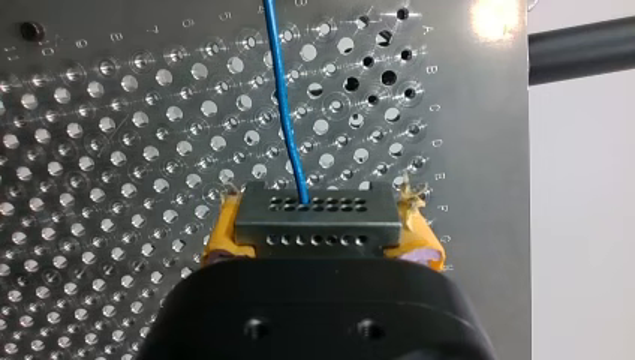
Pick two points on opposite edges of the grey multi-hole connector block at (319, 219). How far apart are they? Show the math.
Real size ≈ 4.3 cm
Edge pixels: (237, 219), (399, 219)
Size in the image = 399 - 237 = 162 px
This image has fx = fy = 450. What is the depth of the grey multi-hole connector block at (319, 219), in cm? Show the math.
Distance = focal length * real size / size in the image = 450 * 4.3 / 162 = 11.9 cm
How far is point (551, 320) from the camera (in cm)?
33.0
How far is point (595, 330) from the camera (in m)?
0.332
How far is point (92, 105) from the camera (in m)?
0.256
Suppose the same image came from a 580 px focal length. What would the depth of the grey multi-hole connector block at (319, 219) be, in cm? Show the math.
Distance = focal length * real size / size in the image = 580 * 4.3 / 162 = 15.4 cm
